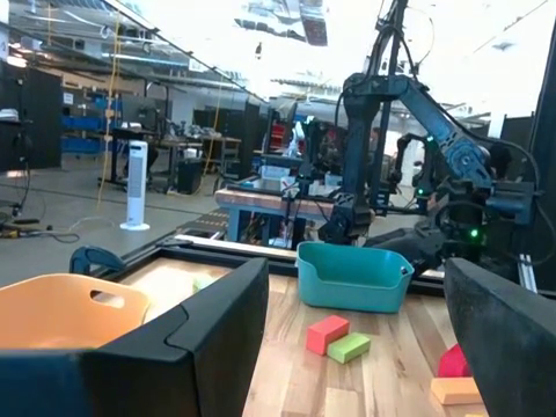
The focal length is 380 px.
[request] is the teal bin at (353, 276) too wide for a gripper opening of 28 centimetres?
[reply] Nope.
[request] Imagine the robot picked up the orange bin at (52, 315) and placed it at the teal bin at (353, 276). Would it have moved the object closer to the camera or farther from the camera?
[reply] Farther.
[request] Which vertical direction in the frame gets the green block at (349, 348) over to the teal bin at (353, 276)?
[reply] Up.
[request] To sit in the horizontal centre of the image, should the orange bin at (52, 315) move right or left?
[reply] Right.
